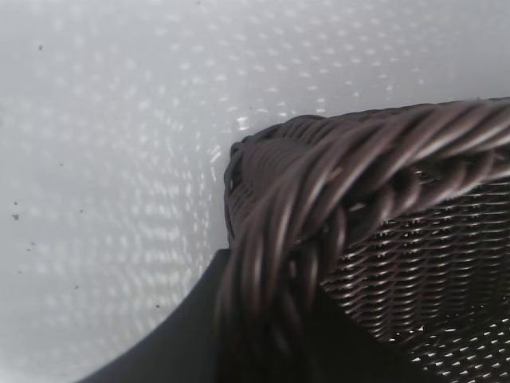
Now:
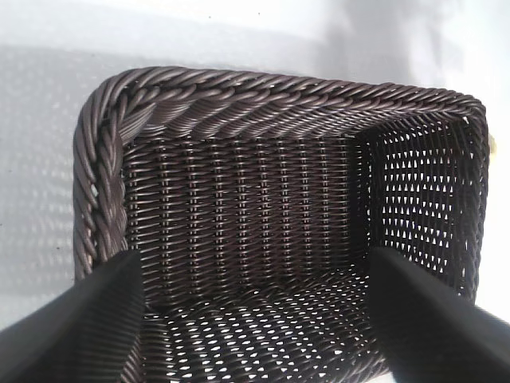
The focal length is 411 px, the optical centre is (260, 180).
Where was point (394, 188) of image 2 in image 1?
out of view
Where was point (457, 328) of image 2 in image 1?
on the gripper
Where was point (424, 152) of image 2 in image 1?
out of view
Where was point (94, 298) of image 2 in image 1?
on the gripper
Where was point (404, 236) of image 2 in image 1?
out of view
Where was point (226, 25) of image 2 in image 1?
out of view
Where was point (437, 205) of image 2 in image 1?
out of view
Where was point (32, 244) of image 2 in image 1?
[125, 309]
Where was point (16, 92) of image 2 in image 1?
[81, 87]
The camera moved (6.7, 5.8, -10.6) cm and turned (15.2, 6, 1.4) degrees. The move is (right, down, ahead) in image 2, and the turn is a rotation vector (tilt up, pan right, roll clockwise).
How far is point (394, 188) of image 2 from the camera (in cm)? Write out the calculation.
Same point in image 1: out of view, so can't triangulate
Depth ≈ 35.4 cm
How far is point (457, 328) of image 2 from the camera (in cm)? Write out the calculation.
Same point in image 1: it moves with the camera, so can't triangulate
Depth ≈ 7.6 cm
